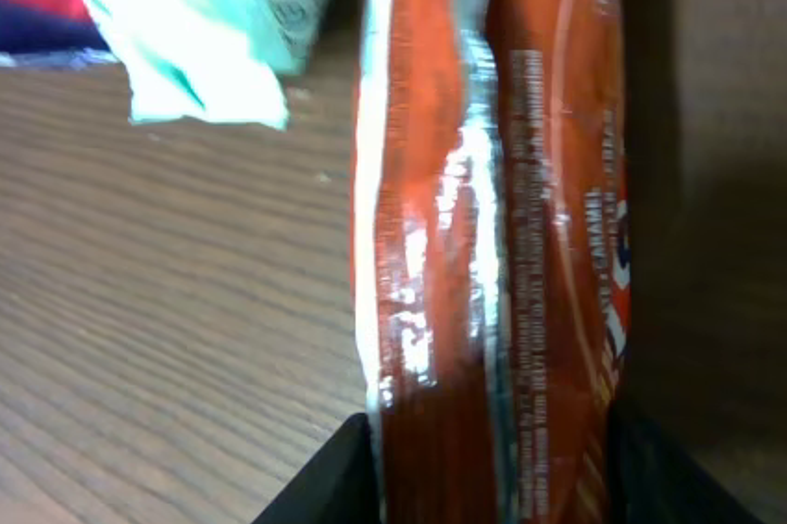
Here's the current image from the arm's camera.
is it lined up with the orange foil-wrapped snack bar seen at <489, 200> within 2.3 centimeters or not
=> No.
